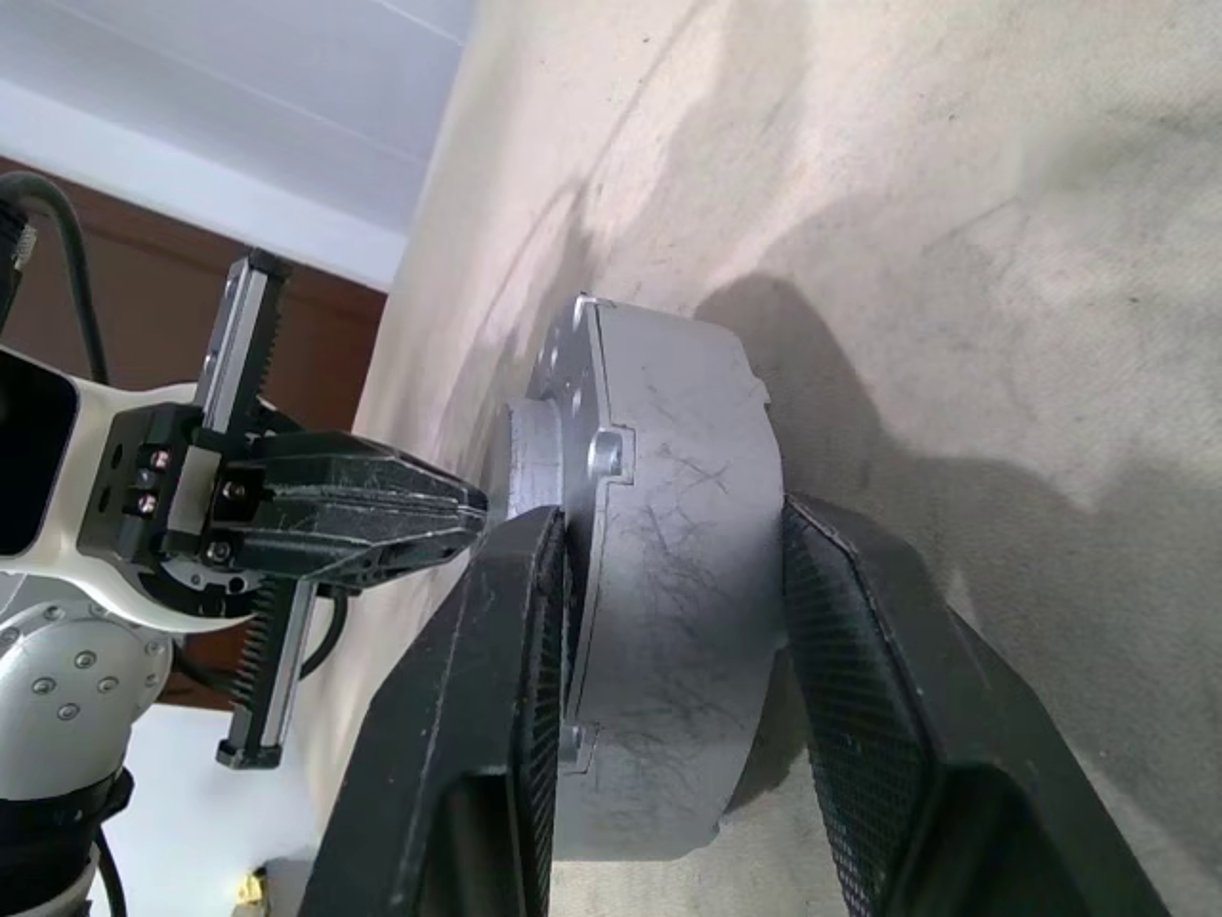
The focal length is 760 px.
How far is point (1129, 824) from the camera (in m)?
0.071
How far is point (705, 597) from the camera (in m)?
0.090
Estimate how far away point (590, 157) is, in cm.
25.2
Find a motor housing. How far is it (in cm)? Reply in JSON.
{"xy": [671, 631], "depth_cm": 9.0}
